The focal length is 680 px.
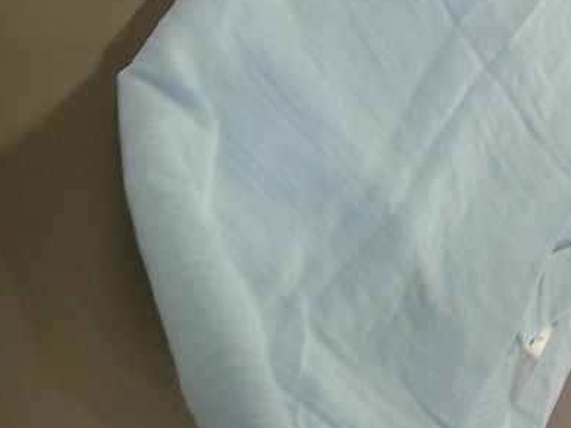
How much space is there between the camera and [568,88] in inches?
18.84

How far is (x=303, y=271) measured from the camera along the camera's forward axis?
37.4 cm

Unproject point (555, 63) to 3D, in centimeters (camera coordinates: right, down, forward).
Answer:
(18.3, -10.2, 46.7)

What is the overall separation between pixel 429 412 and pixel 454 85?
8.18 inches

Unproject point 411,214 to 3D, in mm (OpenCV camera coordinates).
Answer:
(76, 0, 416)

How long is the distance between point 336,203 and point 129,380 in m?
0.145

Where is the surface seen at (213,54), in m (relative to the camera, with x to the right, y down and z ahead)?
(-0.035, -0.077, 0.324)

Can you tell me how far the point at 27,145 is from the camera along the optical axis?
289 millimetres

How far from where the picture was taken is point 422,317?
1.420 feet

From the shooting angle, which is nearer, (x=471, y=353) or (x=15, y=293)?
(x=15, y=293)

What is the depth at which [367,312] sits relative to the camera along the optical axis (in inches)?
15.94

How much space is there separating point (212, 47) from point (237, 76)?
0.78 inches

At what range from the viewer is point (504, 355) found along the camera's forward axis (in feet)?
1.580

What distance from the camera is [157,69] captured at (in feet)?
1.014

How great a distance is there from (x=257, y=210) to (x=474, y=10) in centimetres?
19.0

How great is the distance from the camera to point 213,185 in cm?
33.4

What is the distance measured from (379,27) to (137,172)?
0.168 meters

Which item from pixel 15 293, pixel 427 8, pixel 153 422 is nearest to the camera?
pixel 15 293

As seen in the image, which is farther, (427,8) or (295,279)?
(427,8)

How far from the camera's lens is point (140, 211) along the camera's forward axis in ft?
0.959

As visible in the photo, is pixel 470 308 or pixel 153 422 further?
pixel 470 308

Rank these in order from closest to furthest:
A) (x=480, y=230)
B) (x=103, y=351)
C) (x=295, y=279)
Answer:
(x=103, y=351)
(x=295, y=279)
(x=480, y=230)

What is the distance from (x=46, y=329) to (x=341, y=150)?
0.180m
